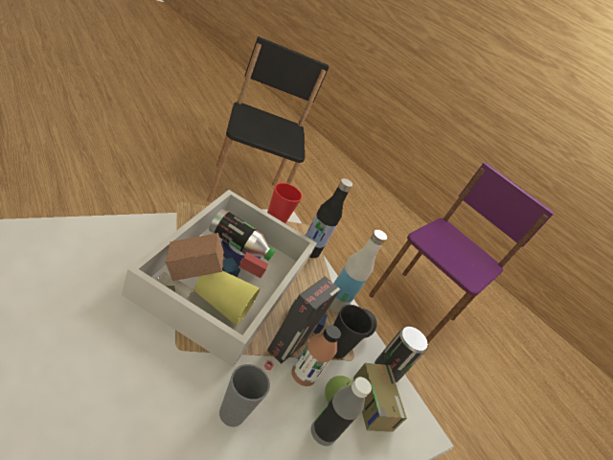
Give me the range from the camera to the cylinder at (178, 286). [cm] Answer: 94.0 cm
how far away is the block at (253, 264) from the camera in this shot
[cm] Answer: 102.9 cm
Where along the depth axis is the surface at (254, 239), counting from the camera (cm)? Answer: 105.5 cm
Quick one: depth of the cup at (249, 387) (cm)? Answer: 80.6 cm
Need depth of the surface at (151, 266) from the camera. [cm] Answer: 93.6 cm
